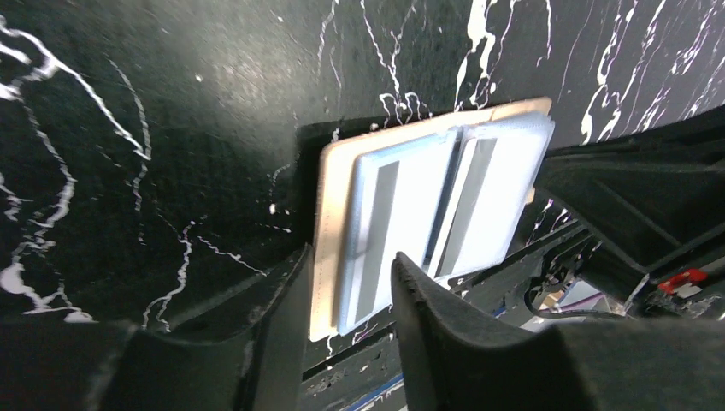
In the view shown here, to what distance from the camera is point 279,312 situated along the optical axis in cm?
8.4

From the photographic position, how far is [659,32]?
0.259 meters

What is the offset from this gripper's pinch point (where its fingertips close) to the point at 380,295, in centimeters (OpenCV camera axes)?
(1.5, 2.6, 3.8)

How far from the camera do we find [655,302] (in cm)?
34.6

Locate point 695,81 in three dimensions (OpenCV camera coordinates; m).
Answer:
(0.338, -0.127, 0.364)

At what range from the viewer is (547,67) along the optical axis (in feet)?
0.647

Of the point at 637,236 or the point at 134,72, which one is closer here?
the point at 134,72

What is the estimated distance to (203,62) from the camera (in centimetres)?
9.9

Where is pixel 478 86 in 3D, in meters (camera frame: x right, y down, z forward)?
(0.057, -0.057, 0.172)

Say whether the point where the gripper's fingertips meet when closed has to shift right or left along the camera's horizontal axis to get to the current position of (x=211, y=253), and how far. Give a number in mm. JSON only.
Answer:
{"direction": "left", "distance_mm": 49}

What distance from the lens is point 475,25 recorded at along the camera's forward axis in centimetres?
15.1

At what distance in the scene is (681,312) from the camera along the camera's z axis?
32.1cm

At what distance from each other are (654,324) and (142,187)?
11.6 cm

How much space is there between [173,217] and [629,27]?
0.925ft

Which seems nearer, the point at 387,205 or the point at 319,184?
the point at 319,184

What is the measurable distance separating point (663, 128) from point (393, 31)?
5.80 inches

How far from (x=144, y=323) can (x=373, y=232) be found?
3.65 inches

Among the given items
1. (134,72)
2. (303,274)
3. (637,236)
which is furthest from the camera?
(637,236)

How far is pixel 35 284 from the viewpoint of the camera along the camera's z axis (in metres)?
0.102

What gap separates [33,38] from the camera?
7.7 cm

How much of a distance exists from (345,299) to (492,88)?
122 millimetres

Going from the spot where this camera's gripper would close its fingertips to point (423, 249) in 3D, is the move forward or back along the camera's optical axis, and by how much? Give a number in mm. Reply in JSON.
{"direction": "forward", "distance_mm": 44}

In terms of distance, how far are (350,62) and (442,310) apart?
87mm

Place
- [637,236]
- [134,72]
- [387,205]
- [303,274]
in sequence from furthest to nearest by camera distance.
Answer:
[637,236], [387,205], [303,274], [134,72]

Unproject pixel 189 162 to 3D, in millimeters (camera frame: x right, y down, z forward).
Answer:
(-50, -14, 110)

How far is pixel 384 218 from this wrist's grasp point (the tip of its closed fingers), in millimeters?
23

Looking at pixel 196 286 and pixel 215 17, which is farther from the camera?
pixel 196 286
